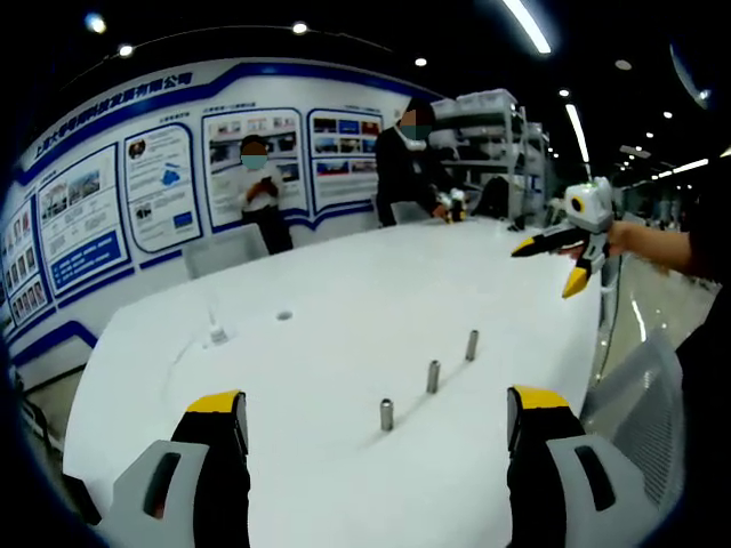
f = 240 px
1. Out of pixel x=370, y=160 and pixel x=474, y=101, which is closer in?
Pixel x=474, y=101 is closer.
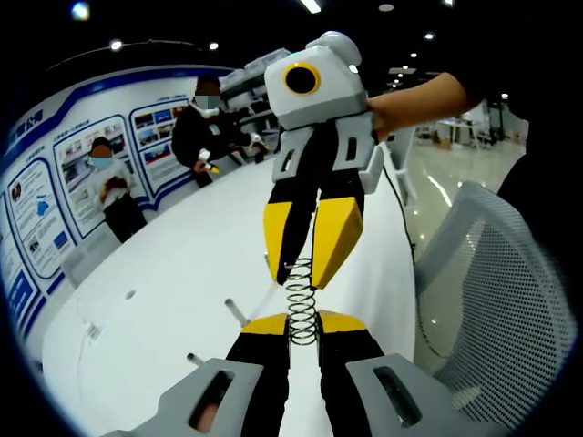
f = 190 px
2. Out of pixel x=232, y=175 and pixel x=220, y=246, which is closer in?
Pixel x=220, y=246 is closer.
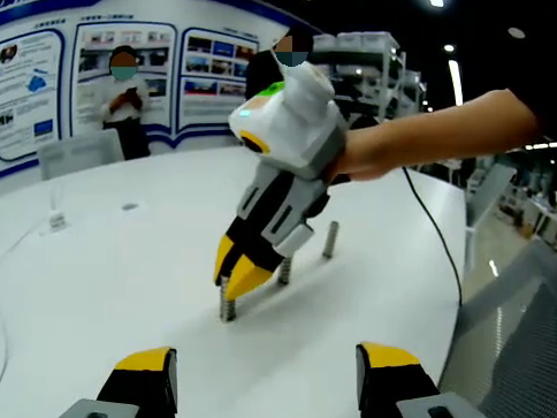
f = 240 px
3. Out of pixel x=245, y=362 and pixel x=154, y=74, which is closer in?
Pixel x=245, y=362 is closer.
